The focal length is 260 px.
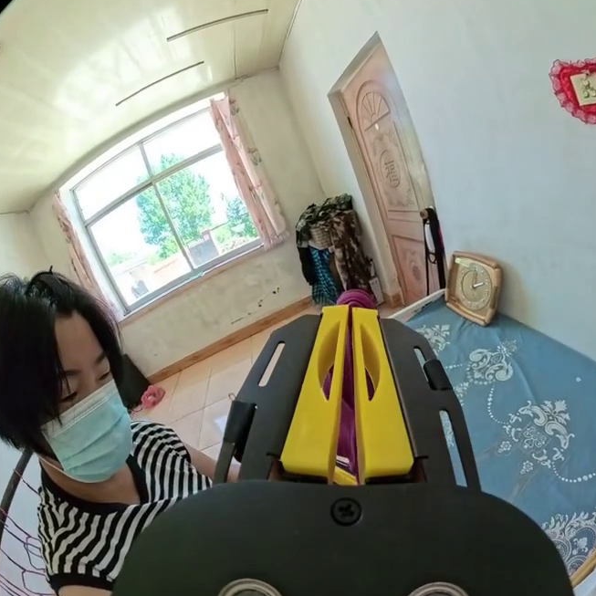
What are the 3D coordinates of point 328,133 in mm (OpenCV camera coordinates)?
(283, -1896, 2629)

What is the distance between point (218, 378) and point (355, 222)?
2435mm

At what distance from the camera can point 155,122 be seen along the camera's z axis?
118.94 inches

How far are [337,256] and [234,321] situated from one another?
1814mm

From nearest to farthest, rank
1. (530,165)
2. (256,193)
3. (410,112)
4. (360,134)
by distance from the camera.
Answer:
(530,165), (410,112), (360,134), (256,193)

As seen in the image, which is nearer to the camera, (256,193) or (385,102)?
(385,102)

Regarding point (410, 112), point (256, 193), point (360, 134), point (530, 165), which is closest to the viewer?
point (530, 165)

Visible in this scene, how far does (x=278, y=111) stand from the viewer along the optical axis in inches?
126.91

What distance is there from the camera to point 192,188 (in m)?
3.470

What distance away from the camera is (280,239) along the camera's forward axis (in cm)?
351.7

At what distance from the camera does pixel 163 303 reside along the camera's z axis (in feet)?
11.370

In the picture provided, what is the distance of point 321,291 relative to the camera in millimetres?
3172

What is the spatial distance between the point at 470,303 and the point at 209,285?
3182 mm

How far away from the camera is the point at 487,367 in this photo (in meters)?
0.920

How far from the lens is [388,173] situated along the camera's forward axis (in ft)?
6.525

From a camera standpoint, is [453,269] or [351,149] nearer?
[453,269]

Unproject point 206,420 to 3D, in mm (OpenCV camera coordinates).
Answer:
(-950, 1189, 2330)

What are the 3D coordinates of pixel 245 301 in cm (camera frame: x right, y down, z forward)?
(-74.0, 4.4, 363.2)

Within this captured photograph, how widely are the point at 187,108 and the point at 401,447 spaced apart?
4.467 metres

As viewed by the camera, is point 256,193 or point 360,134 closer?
point 360,134

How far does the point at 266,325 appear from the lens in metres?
3.697

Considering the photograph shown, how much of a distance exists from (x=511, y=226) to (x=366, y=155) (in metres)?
1.715

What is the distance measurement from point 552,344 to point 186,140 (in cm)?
462.1
